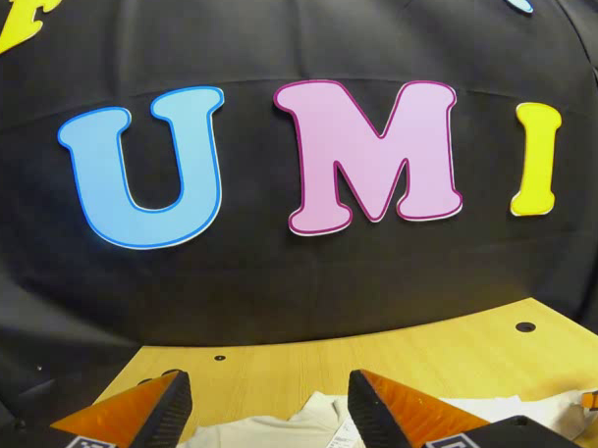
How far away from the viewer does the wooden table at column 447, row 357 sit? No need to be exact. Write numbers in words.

twenty-two inches

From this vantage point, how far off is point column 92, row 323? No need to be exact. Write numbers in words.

twenty-four inches

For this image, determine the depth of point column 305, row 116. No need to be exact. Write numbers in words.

twenty inches

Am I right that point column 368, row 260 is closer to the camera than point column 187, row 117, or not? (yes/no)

no

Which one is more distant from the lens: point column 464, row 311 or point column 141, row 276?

point column 464, row 311

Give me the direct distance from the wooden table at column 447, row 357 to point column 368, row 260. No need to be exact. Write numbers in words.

twelve inches

